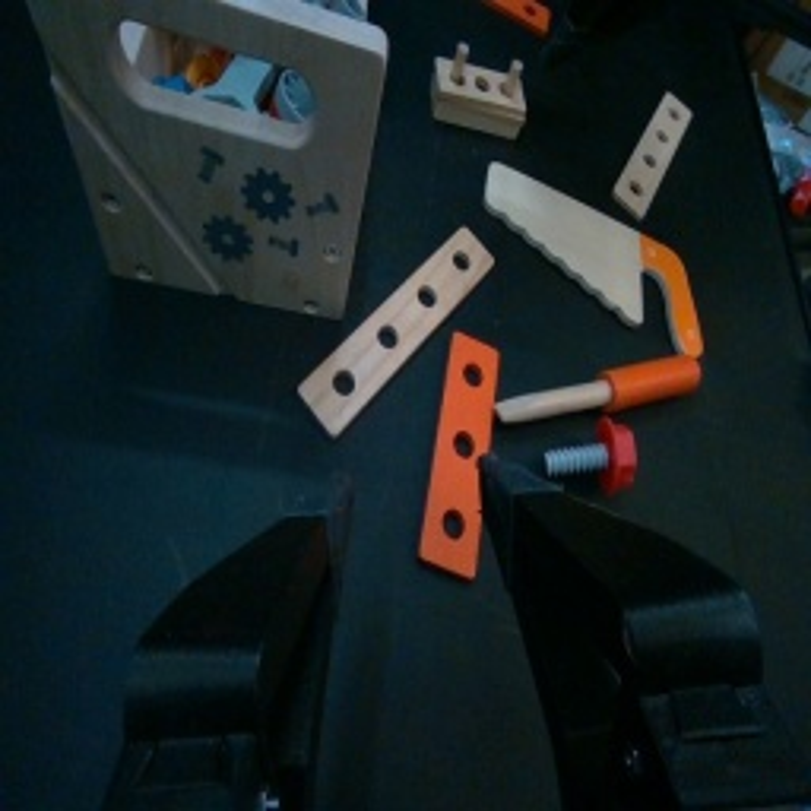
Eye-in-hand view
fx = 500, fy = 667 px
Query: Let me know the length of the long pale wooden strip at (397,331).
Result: 13.5 cm.
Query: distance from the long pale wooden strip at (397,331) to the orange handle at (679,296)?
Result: 19.8 cm.
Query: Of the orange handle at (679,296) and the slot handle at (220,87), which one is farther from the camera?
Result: The orange handle.
